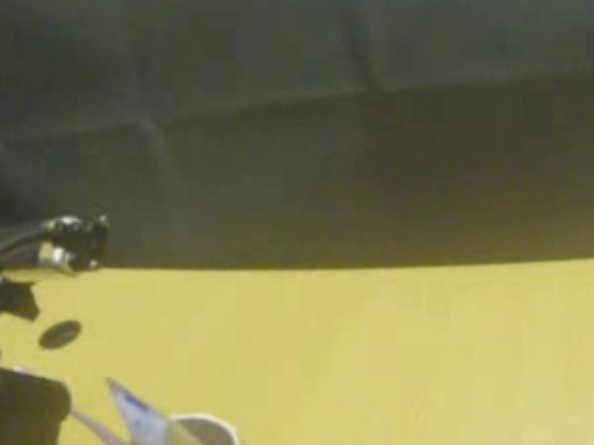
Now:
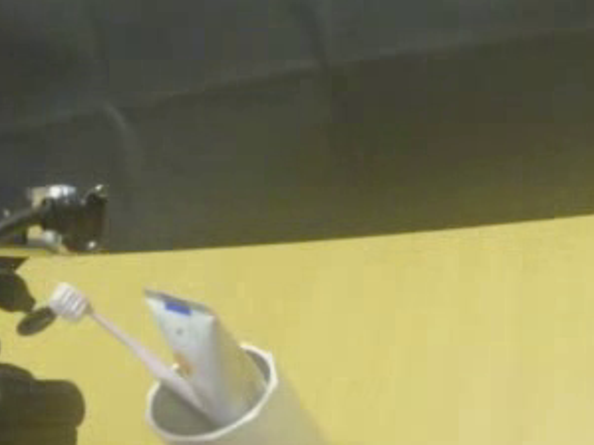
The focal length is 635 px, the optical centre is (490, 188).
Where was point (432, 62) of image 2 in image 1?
[485, 90]
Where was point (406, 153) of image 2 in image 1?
[452, 183]
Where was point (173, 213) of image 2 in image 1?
[205, 230]
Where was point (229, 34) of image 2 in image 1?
[274, 51]
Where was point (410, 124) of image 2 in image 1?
[458, 152]
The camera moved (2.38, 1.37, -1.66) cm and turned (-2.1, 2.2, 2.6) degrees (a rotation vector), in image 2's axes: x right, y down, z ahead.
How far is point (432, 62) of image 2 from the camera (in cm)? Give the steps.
In image 1: (485, 90)
Lens distortion: too large to triangulate
Estimated depth ≈ 59.4 cm
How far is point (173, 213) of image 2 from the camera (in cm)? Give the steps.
In image 1: (205, 230)
Lens distortion: too large to triangulate
Estimated depth ≈ 71.7 cm
